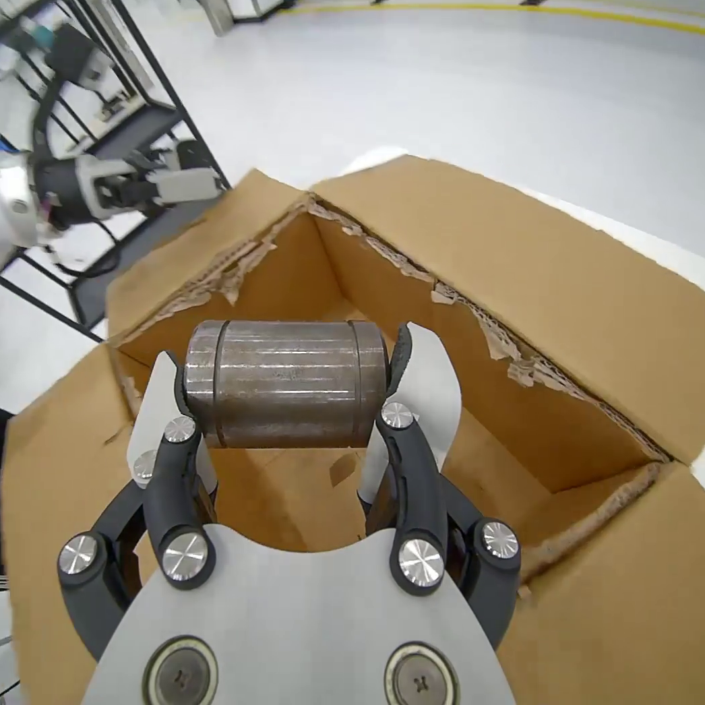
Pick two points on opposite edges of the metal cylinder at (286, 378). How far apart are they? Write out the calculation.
Actual span: about 4.4 cm
Edges: (286, 322), (286, 447)
Span in the image = 447 - 322 = 125 px
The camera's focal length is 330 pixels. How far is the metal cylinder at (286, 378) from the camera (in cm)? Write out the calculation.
Depth = focal length * actual span / span in the image = 330 * 4.4 / 125 = 11.6 cm
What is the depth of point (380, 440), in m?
0.085
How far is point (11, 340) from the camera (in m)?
2.082
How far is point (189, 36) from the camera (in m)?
3.772
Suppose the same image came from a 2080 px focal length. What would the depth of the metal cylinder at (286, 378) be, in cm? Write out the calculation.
Depth = focal length * actual span / span in the image = 2080 * 4.4 / 125 = 73.2 cm
